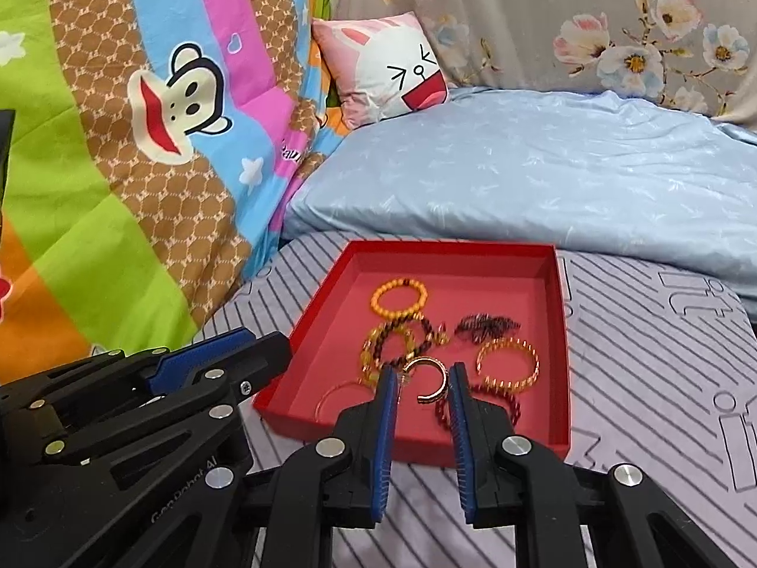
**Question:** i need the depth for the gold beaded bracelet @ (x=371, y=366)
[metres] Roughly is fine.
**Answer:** 0.34 m

